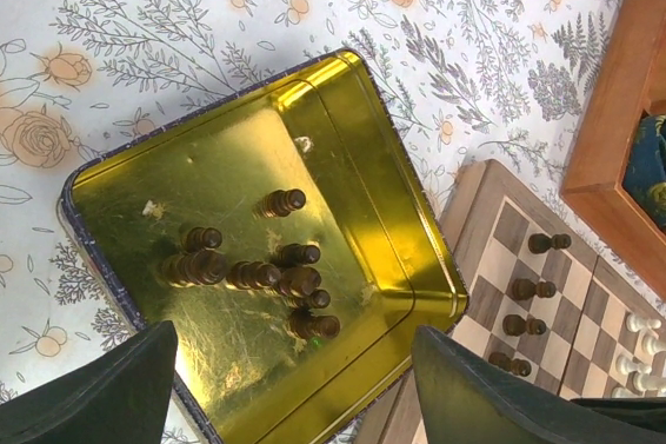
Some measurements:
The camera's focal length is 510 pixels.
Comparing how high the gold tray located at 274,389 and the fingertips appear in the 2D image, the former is lower.
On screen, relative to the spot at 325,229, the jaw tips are lower.
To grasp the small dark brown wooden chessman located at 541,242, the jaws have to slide right.
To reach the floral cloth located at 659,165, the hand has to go right.
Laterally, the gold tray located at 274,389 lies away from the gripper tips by 0.6 inches left.
